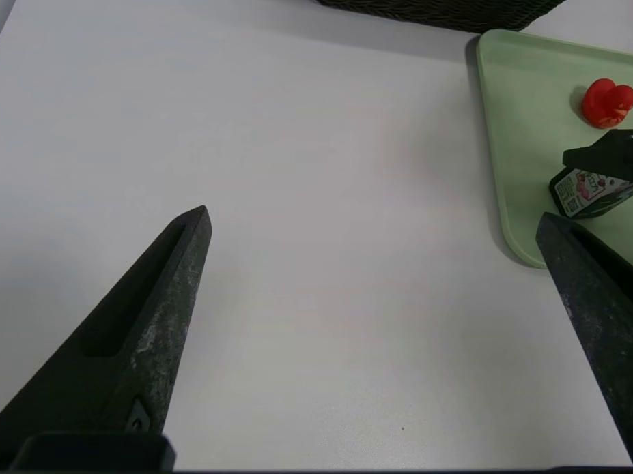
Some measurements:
Input: How far is the spot at (573,433) from me, looking through this camera?
A) 51.5 centimetres
B) 30.2 centimetres
Output: B
Input: Work out how far the red duck at (608,102) is from the camera's viewpoint.
A) 26.3 centimetres
B) 62.7 centimetres
C) 40.6 centimetres
D) 17.1 centimetres
Output: C
Input: does the spot at (438,41) sit closer to the lens than the spot at (387,412) does
A) Yes
B) No
Output: B
Input: farther from camera: the spot at (526,440) than the spot at (376,10)?
A) No
B) Yes
Output: A
Input: How far is the spot at (472,340) from where the picture was taken?
A) 18.4 centimetres
B) 32.1 centimetres
Output: B
Input: Compute the depth of the spot at (547,314) in camera coordinates.
A) 33.8 centimetres
B) 16.2 centimetres
Output: A
Input: Find the distance between the red duck at (608,102) and the spot at (387,412).
A) 11.0 centimetres
B) 35.9 centimetres
C) 64.8 centimetres
D) 19.9 centimetres
Output: B
